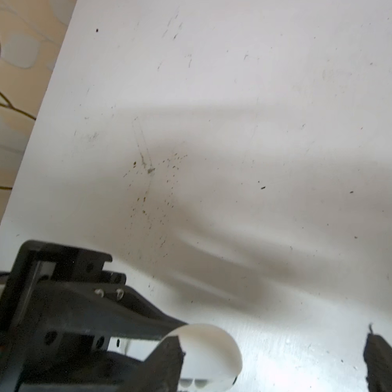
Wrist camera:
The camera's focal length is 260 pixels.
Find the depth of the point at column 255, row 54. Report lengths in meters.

0.267 meters

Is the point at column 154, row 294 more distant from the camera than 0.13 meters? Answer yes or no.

Yes

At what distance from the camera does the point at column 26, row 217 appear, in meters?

0.514 meters

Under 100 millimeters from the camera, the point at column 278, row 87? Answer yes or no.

No

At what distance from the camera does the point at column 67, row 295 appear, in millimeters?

166 millimeters

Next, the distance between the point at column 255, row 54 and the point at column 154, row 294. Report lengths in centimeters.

25.1 centimeters

